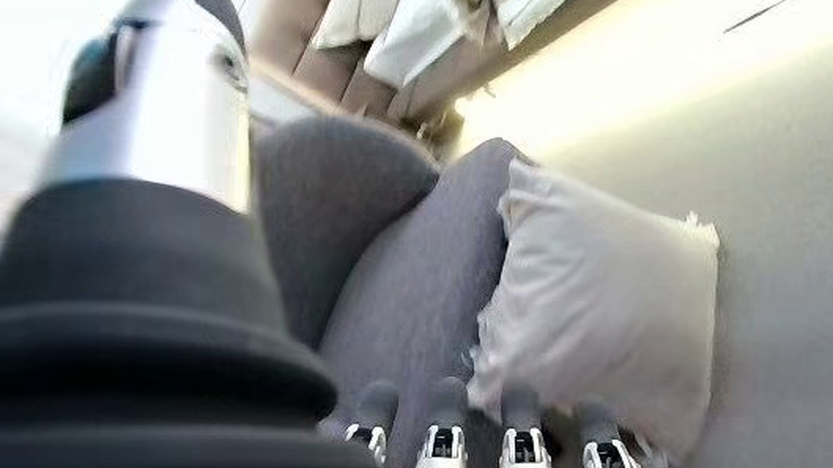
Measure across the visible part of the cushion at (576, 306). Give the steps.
True size ≈ 33.3 cm
Endpoints: (498, 287), (710, 340)
Size in the image = √((710 − 498)² + (340 − 287)²) = 219 px
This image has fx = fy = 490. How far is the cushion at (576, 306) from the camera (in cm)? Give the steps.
Depth = focal length × true size ÷ size in the image = 490 × 33.3 ÷ 219 = 74.5 cm
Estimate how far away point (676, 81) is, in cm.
116.4
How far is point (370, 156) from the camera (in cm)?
101.5
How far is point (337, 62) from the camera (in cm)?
224.9
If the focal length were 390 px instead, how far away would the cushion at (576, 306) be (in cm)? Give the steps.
Depth = focal length × true size ÷ size in the image = 390 × 33.3 ÷ 219 = 59.3 cm
